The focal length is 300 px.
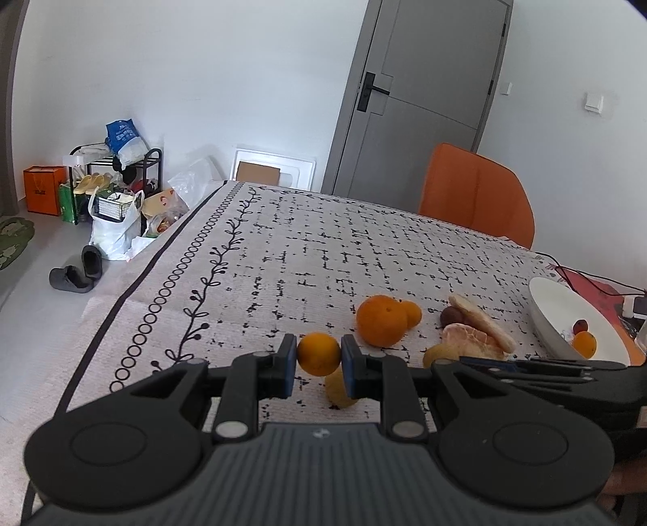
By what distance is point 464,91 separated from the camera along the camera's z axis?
1437 mm

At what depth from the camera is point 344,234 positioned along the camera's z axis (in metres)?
0.410

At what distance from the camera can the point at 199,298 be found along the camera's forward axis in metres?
0.236

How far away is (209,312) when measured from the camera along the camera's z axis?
22.6 cm

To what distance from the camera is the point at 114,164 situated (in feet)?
4.595

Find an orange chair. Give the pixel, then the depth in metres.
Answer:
(477,194), 0.839 metres

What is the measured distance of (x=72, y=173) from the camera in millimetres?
1358

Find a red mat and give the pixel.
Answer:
[598,283]

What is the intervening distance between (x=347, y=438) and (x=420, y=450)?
16 mm

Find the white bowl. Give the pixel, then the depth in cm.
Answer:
[550, 300], 35.4 cm

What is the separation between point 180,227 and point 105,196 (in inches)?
55.88

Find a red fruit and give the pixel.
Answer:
[581, 323]

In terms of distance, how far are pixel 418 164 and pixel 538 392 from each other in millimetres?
1794

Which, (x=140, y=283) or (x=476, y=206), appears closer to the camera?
(x=140, y=283)

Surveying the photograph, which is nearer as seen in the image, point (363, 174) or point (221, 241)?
point (221, 241)

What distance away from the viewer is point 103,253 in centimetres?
133.8

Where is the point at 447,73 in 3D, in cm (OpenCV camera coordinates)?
(74.8, -116.0, 138.4)

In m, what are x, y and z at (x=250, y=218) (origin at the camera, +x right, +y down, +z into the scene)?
(-0.094, -0.069, 0.390)

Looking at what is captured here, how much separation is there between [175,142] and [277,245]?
1.650 m

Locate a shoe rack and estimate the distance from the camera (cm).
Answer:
[113,181], 144.4 cm

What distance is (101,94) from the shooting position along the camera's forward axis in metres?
1.289

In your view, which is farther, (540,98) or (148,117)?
(148,117)
